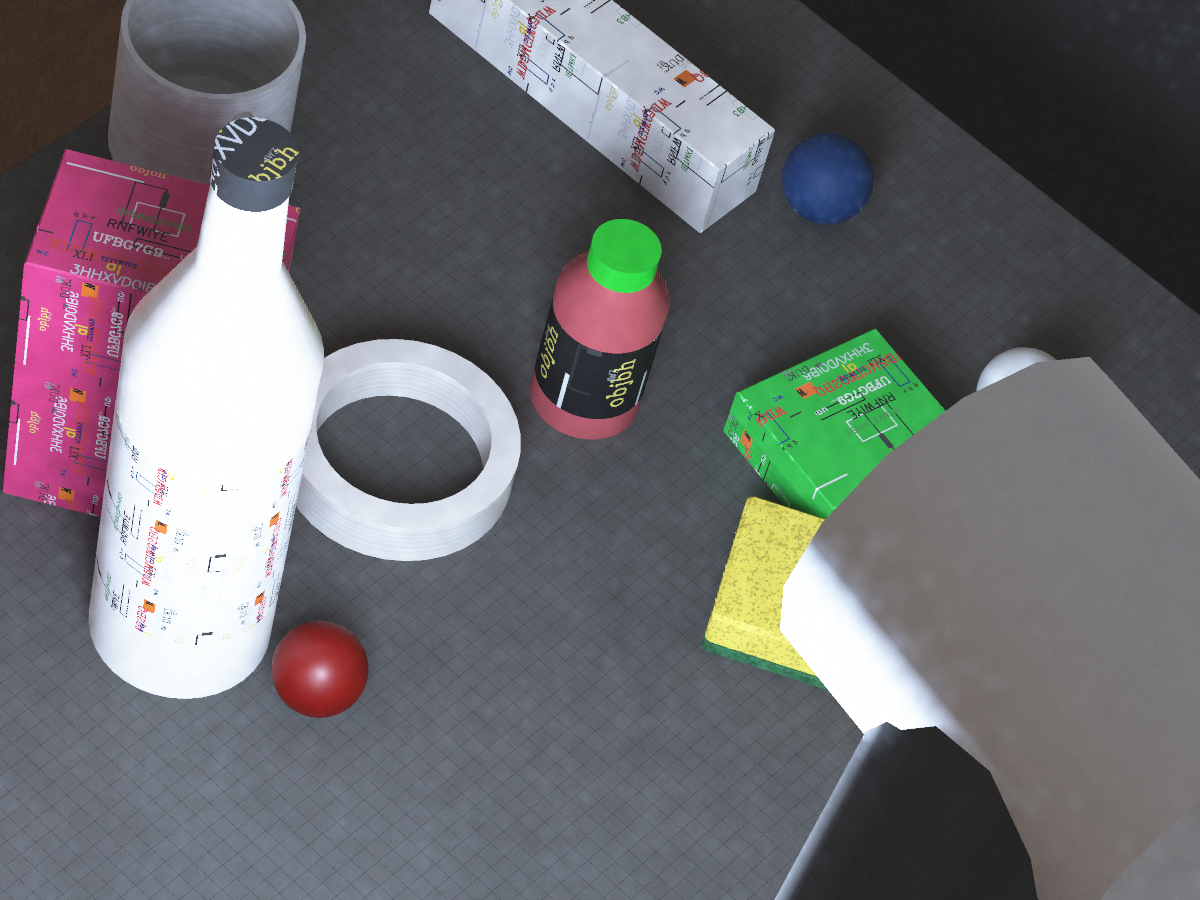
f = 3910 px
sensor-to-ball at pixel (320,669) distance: 158 centimetres
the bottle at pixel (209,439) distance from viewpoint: 146 centimetres
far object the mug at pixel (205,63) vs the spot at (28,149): the spot at (28,149)
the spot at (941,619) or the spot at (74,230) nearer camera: the spot at (941,619)
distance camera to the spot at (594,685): 165 centimetres
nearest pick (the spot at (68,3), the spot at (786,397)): the spot at (786,397)
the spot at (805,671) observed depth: 166 centimetres
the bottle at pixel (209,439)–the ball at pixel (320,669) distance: 15 centimetres
